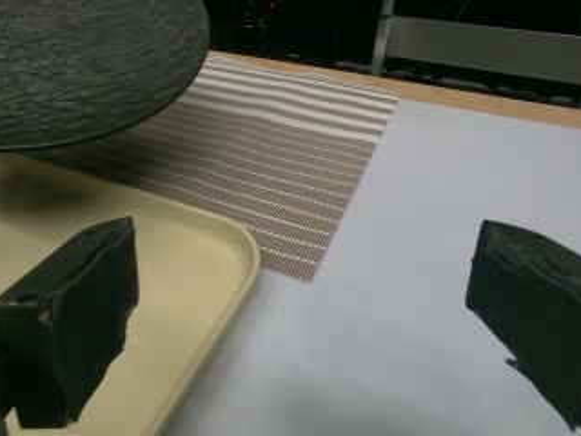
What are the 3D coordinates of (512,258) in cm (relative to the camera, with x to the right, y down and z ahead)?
(4.4, 0.8, 8.1)

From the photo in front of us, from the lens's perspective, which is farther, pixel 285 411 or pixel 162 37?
pixel 162 37

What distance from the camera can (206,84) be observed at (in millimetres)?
382

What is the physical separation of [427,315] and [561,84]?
1895 mm

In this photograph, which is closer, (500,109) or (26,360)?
(26,360)

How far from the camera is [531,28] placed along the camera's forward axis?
156.1cm

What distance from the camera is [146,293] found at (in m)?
0.187

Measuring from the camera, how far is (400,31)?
1.543 m

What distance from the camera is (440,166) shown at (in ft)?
0.947

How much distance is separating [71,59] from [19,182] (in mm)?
88

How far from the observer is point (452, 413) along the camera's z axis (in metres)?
0.156

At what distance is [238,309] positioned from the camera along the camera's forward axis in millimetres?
175

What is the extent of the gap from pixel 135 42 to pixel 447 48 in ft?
5.050

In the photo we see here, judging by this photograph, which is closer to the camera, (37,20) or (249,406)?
(249,406)

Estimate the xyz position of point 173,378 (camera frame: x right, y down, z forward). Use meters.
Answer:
(-0.048, 0.065, 0.156)

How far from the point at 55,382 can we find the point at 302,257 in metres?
0.158

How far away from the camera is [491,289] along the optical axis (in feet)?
0.287

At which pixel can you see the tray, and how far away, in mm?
[178,264], 202 mm
